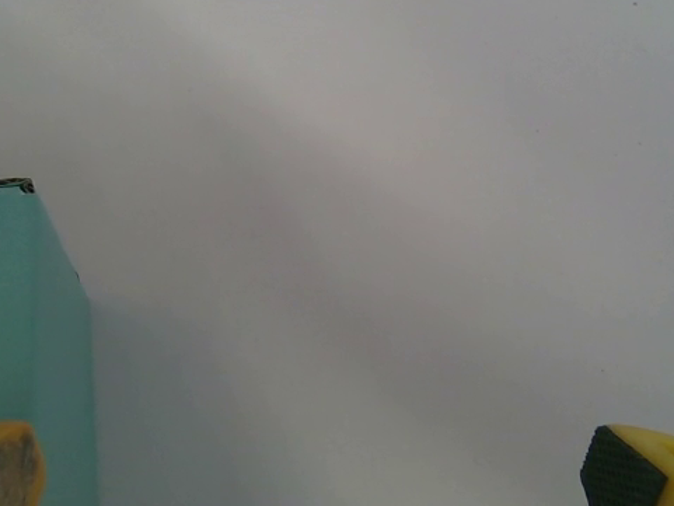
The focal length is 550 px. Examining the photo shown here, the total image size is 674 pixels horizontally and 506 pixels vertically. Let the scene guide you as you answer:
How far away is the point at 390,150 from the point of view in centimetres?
23.9

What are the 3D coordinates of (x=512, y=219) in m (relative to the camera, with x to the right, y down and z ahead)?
(0.074, -0.014, 0.235)

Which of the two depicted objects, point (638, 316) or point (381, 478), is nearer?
point (381, 478)

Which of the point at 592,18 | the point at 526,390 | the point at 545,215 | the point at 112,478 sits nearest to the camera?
the point at 112,478

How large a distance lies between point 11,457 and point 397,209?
17.3 cm

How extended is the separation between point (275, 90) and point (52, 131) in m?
0.10

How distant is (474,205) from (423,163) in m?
0.03

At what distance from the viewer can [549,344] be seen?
0.22 metres

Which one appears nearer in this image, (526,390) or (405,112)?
(526,390)

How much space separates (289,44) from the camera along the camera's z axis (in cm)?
25.2

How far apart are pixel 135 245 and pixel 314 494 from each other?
4.55 inches

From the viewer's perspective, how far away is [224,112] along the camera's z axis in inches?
9.32

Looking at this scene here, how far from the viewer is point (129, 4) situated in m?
0.25

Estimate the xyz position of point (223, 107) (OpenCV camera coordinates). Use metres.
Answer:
(-0.050, -0.064, 0.237)

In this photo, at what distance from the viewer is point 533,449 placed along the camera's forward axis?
206 mm

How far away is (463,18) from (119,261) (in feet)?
0.64

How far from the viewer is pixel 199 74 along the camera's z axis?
0.24 metres

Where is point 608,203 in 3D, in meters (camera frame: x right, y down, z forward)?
(0.118, -0.021, 0.242)

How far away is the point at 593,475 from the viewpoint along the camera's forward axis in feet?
0.31

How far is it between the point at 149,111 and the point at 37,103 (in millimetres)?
49

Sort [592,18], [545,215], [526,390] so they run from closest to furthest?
[526,390] < [545,215] < [592,18]

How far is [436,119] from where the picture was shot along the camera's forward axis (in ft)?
0.81

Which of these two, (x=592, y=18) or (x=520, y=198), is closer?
(x=520, y=198)
